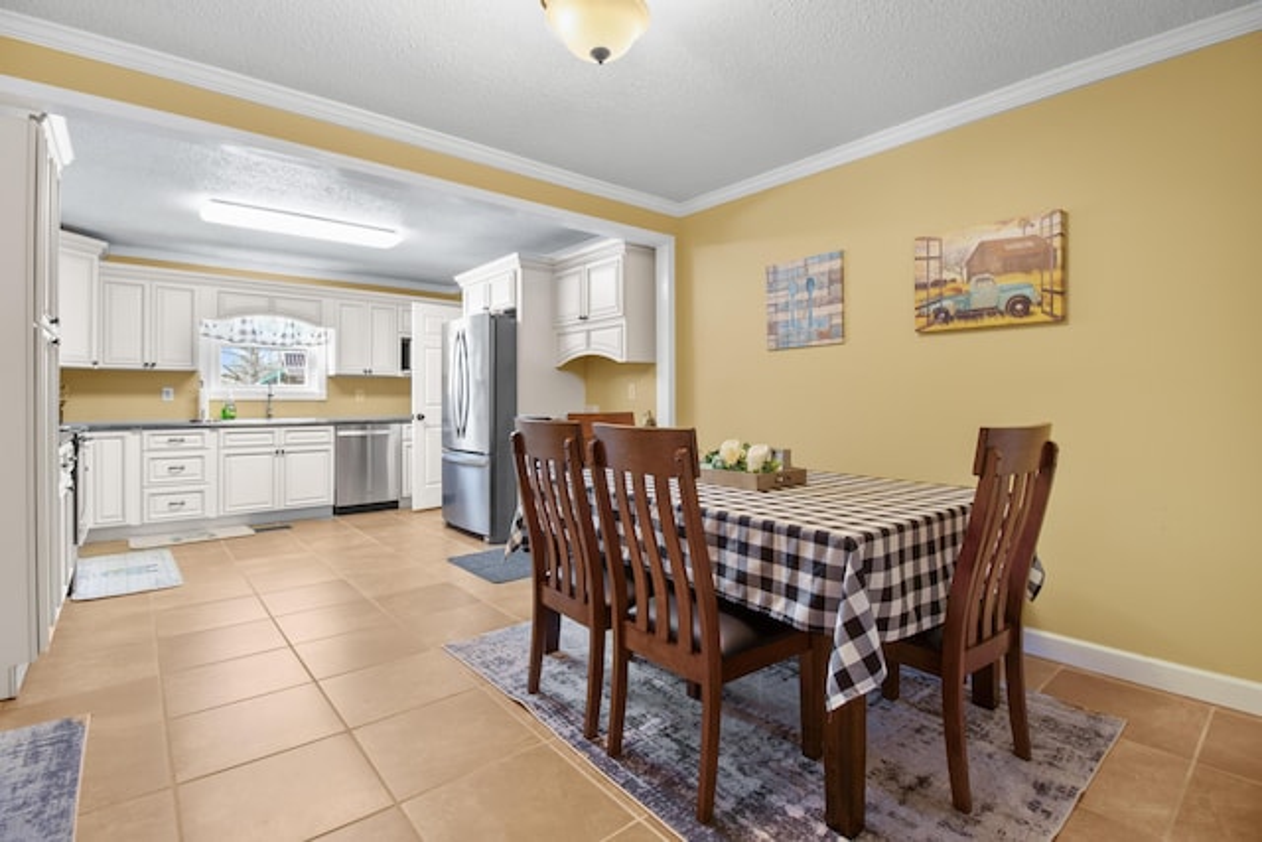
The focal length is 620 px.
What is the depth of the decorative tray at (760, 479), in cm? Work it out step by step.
Endpoints: (700, 479), (807, 479)
Real size: about 38.0 cm
Size in pixels = 807 - 700 = 107 px
Distance from the camera = focal length * real size / size in pixels = 620 * 38.0 / 107 = 220.2 cm
